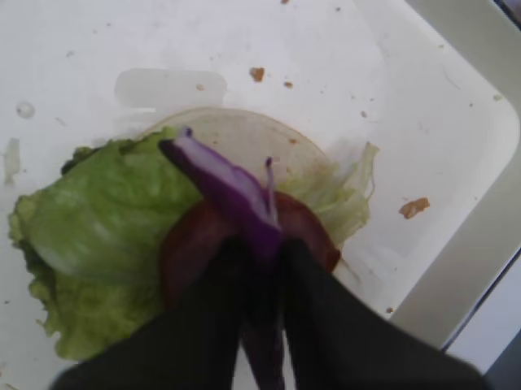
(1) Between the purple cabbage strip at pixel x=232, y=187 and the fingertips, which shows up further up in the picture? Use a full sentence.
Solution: In the picture, the purple cabbage strip at pixel x=232, y=187 appears further up.
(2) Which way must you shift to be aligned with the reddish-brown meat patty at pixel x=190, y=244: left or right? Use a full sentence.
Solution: In this image, the reddish-brown meat patty at pixel x=190, y=244 sits on the gripper's left.
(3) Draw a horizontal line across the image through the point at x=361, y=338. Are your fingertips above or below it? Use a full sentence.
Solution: In the image, the fingertips are above the point at x=361, y=338.
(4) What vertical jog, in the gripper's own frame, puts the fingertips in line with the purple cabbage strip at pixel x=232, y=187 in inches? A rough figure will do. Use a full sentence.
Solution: Aligning the fingers with the purple cabbage strip at pixel x=232, y=187, as seen in the wrist camera, takes a vertical move of 1 inch up.
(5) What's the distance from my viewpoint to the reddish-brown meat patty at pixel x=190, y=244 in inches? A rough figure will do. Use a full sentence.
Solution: The distance from the camera to the reddish-brown meat patty at pixel x=190, y=244 comes out to 5 inches.
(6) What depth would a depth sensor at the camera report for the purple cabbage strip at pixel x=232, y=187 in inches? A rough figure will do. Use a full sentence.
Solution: The picture puts the purple cabbage strip at pixel x=232, y=187 at a depth of 4 inches.
